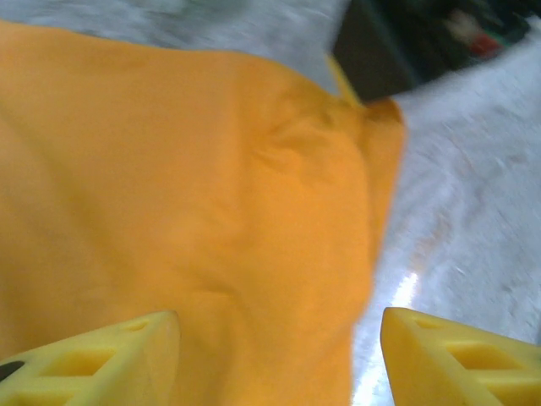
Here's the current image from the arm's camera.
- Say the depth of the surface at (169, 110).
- about 8.8 inches
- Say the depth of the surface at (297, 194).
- about 8.3 inches
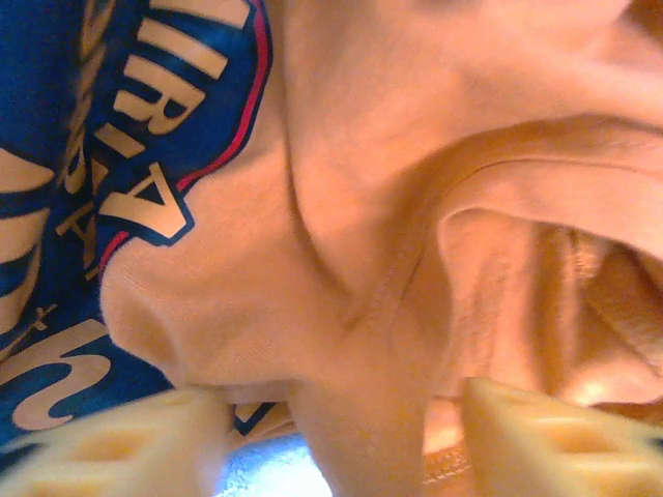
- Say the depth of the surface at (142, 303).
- about 3.1 inches
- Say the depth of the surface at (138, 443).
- about 2.7 inches
